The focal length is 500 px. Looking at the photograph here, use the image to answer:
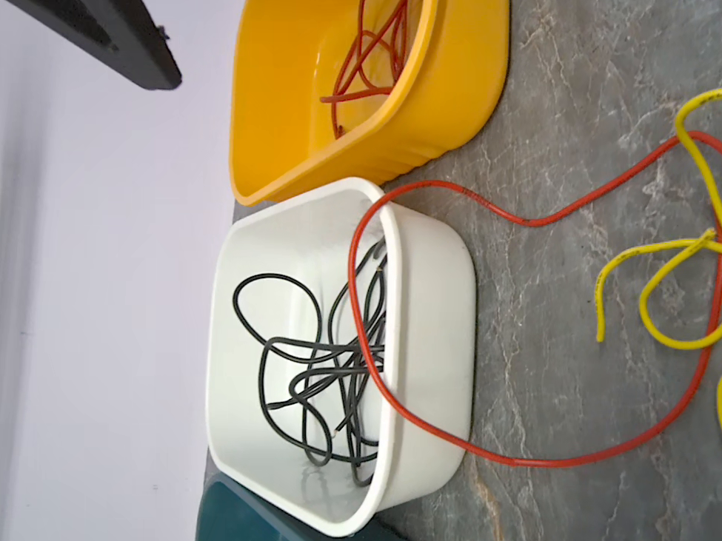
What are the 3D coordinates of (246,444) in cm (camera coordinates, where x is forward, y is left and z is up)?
(39.4, 7.9, -12.1)

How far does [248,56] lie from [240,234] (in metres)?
0.134

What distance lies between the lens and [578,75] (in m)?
0.225

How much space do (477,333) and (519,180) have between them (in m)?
0.079

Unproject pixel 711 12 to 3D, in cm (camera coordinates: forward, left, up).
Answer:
(17.3, -13.4, 9.4)

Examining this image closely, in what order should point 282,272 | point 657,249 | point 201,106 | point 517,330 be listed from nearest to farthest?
1. point 657,249
2. point 517,330
3. point 282,272
4. point 201,106

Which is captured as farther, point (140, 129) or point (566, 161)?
point (140, 129)

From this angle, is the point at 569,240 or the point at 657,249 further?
the point at 569,240

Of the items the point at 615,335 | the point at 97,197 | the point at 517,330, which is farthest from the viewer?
the point at 97,197

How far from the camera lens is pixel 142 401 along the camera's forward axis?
0.627 metres

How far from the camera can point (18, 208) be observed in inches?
22.86

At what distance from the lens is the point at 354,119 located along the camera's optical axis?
1.306ft

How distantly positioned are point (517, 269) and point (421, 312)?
0.179 ft

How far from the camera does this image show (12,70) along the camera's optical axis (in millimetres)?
577

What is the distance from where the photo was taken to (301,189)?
0.340 meters

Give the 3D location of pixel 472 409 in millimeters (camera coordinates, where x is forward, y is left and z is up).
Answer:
(259, -60, -70)

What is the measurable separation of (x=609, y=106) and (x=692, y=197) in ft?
0.193

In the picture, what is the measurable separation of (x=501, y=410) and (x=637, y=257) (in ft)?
0.329

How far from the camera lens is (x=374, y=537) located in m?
0.273

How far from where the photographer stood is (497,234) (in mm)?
258

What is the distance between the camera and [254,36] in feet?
1.430

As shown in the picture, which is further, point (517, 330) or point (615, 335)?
point (517, 330)

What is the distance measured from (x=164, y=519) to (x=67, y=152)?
38.0cm
